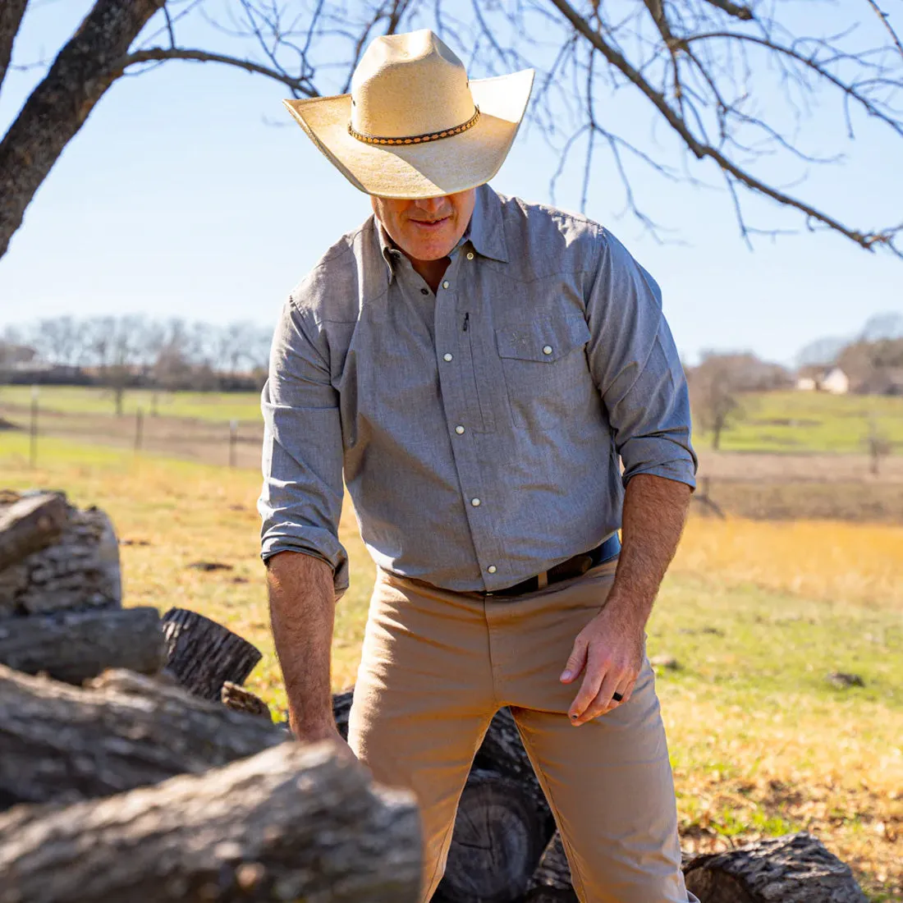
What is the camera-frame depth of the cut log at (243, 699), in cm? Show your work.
Edges: (220, 695), (271, 714)
True span across the view ≈ 19.2 cm
Apparent span = √((271 − 220)² + (714 − 695)²) = 54 px
Focal length ≈ 1080 px
Distance = focal length × true span ÷ apparent span = 1080 × 19.2 ÷ 54 = 384.0 cm
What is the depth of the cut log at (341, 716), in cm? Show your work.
Edges: (351, 687), (343, 739)
True span across the view ≈ 20.4 cm
Apparent span = √((351 − 343)² + (739 − 687)²) = 53 px
Distance = focal length × true span ÷ apparent span = 1080 × 20.4 ÷ 53 = 415.7 cm
